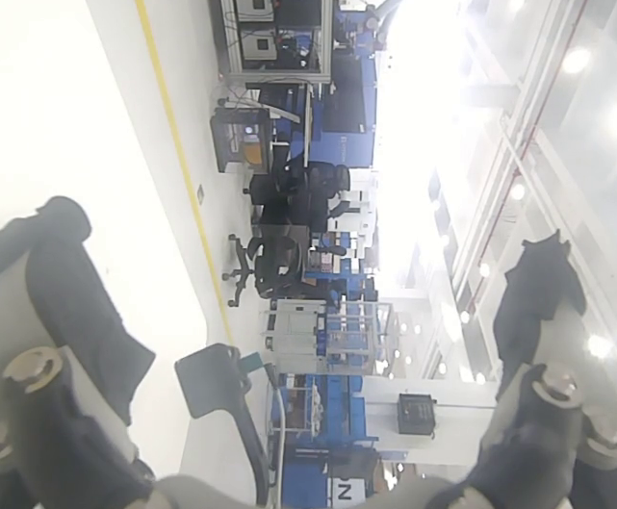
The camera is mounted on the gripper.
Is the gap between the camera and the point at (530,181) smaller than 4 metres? no
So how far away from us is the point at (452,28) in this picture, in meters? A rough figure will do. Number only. 6.2
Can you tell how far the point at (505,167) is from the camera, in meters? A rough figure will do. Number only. 6.1
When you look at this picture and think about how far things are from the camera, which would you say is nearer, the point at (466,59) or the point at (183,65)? point at (183,65)
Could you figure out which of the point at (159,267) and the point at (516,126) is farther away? point at (516,126)
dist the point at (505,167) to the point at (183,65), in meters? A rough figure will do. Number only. 5.1
